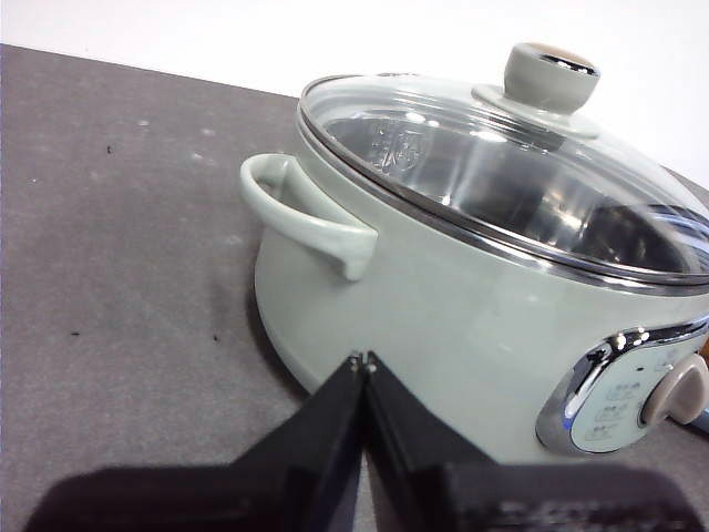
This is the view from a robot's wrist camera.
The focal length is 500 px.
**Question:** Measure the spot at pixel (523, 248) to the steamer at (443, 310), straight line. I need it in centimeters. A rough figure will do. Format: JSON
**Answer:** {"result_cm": 4}

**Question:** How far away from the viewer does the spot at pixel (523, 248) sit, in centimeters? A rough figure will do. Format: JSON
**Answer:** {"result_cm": 19}

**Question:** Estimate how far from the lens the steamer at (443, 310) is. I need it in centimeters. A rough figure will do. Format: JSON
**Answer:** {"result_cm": 20}

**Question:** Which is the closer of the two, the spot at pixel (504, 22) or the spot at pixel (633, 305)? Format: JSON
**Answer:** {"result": "spot at pixel (633, 305)"}

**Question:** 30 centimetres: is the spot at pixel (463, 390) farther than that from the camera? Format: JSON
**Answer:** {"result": false}

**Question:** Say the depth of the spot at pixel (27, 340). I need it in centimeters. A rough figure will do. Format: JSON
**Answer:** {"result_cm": 26}

